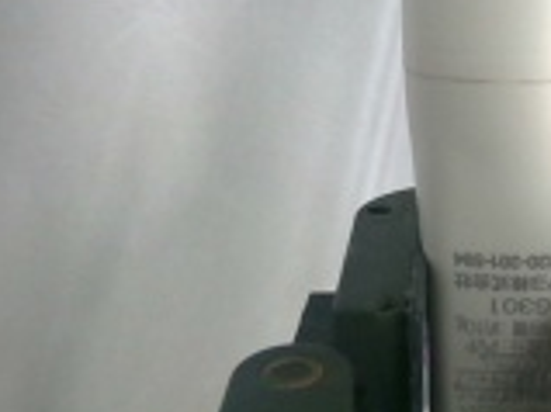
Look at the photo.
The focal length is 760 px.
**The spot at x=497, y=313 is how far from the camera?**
Approx. 8.0 centimetres

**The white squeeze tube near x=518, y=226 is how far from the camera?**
Approx. 7.6 centimetres

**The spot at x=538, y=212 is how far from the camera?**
Approx. 7.5 centimetres

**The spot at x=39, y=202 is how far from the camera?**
Approx. 11.9 centimetres

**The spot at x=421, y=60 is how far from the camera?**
Approx. 7.8 centimetres

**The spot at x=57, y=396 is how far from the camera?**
Approx. 12.3 centimetres

